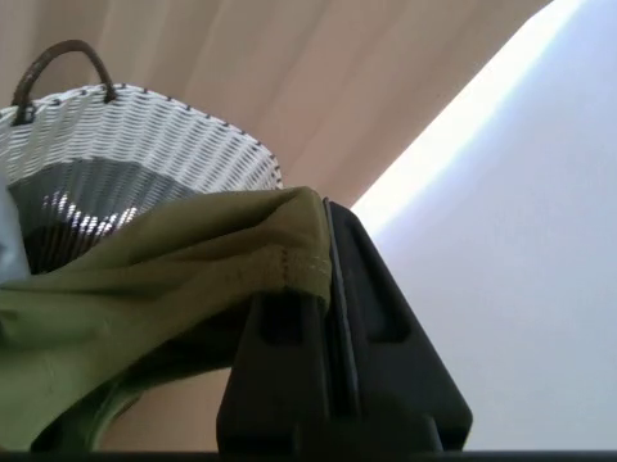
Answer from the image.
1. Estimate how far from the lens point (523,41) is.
That's 830 mm.
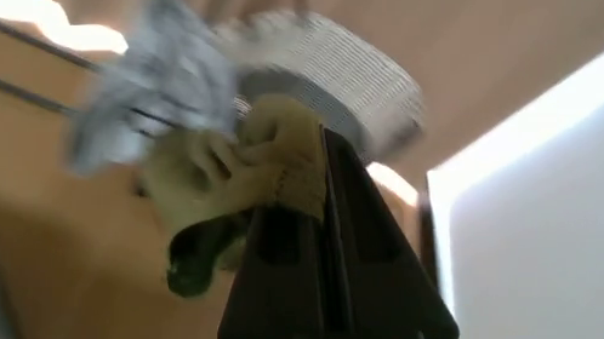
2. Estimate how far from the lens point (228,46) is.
That's 649 mm.
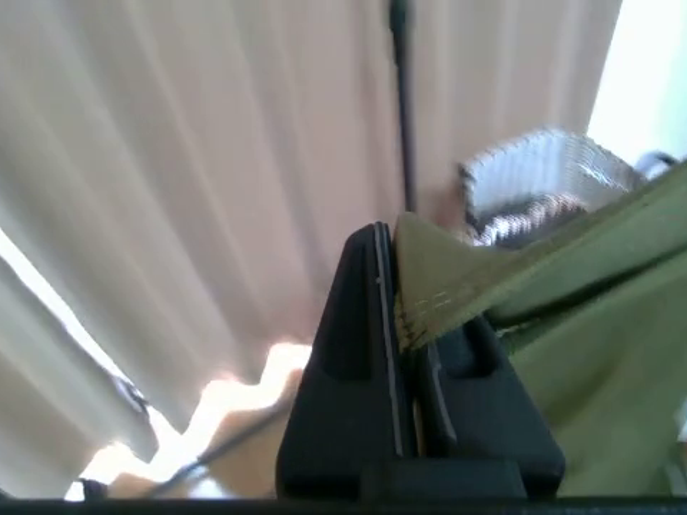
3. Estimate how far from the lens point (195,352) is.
That's 1016 mm.
